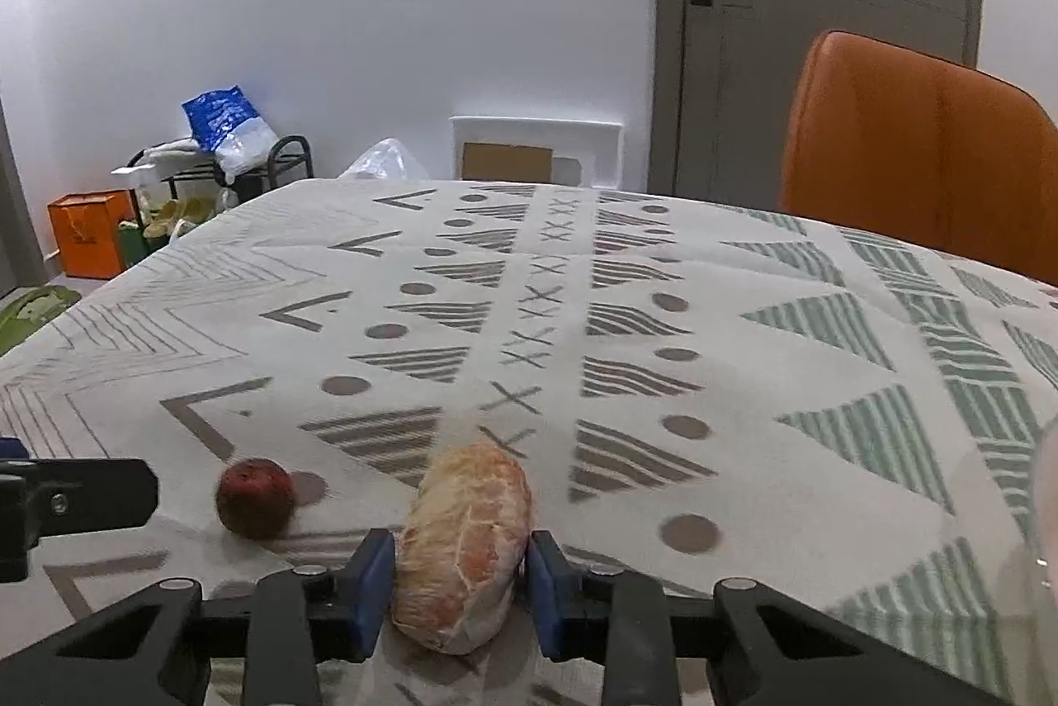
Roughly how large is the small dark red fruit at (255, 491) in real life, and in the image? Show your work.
Real size ≈ 2.6 cm
Endpoints: (255, 457), (255, 541)
Apparent size = 541 − 457 = 84 px
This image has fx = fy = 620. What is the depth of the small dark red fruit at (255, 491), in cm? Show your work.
Distance = focal length × real size / apparent size = 620 × 2.6 / 84 = 19.2 cm
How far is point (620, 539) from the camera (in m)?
0.17
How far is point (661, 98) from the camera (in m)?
1.37
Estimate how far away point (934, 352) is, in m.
0.24
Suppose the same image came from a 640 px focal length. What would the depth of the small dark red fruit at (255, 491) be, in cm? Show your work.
Distance = focal length × real size / apparent size = 640 × 2.6 / 84 = 19.8 cm
